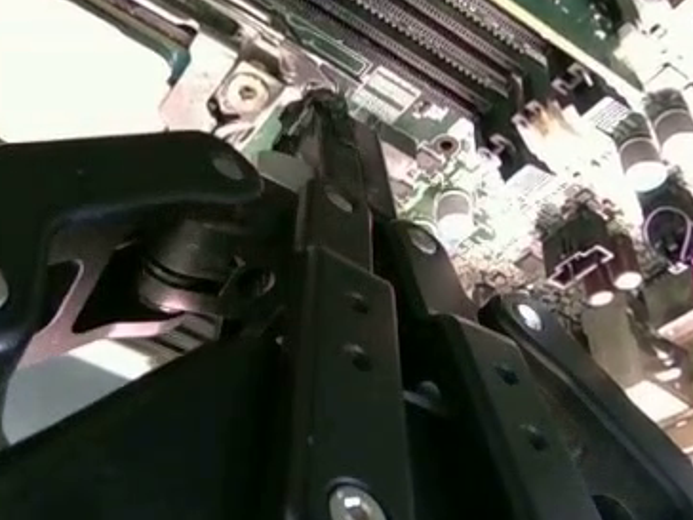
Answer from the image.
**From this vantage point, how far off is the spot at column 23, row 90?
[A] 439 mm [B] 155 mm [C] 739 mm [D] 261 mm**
[B] 155 mm

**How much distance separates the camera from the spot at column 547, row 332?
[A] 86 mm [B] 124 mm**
[B] 124 mm

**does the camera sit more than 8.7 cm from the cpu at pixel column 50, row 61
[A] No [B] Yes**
[B] Yes

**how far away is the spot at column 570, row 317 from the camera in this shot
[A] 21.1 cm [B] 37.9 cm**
[A] 21.1 cm

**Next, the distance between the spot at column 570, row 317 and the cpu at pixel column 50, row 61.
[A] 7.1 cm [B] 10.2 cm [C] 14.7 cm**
[C] 14.7 cm

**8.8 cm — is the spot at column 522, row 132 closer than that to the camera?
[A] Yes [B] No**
[B] No

